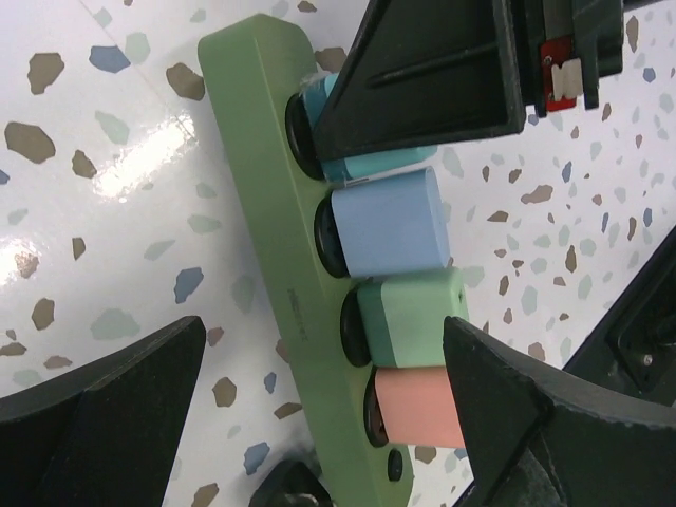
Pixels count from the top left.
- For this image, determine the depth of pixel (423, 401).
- ~7.4 inches
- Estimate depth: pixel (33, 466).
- ~2.6 inches
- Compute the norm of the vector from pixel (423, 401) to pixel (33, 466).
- ~6.0 inches
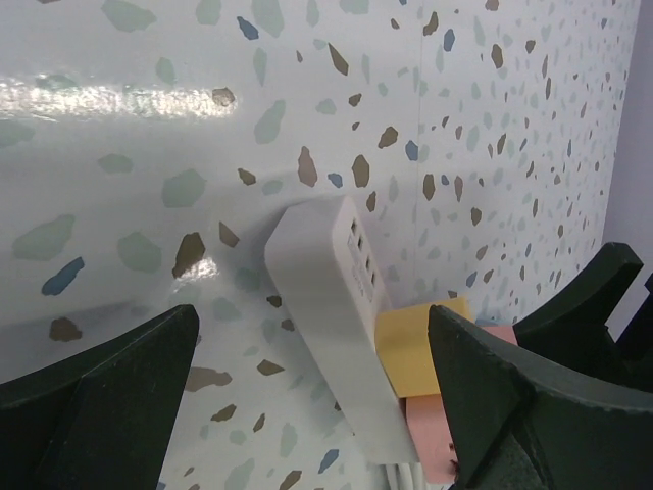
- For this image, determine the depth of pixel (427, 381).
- ~7.3 inches
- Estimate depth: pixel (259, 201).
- ~7.5 inches
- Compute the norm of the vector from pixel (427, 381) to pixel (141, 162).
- ~6.1 inches
